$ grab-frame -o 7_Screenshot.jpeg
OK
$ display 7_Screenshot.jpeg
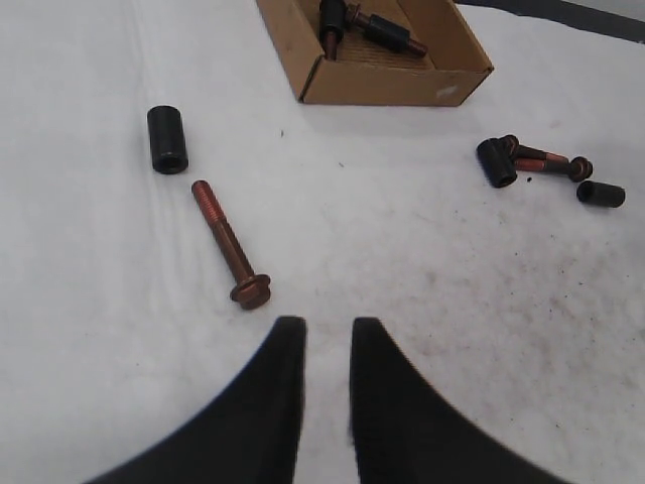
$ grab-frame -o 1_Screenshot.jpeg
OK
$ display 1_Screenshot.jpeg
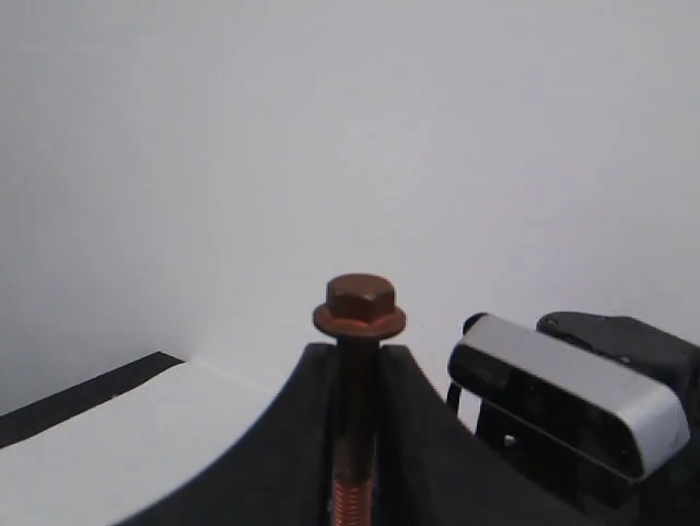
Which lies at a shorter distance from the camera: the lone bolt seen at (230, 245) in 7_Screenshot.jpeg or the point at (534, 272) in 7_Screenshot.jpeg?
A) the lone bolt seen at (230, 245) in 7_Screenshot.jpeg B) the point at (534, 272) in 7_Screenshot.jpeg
A
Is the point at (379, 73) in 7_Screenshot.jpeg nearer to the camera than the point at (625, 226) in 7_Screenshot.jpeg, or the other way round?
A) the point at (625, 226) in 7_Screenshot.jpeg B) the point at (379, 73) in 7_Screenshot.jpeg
B
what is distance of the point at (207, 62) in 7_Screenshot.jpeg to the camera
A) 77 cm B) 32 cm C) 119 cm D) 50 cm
B
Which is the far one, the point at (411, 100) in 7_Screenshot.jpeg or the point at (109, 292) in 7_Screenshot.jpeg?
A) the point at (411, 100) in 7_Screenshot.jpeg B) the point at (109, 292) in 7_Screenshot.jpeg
A
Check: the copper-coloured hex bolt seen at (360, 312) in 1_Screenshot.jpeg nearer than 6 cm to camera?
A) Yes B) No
B
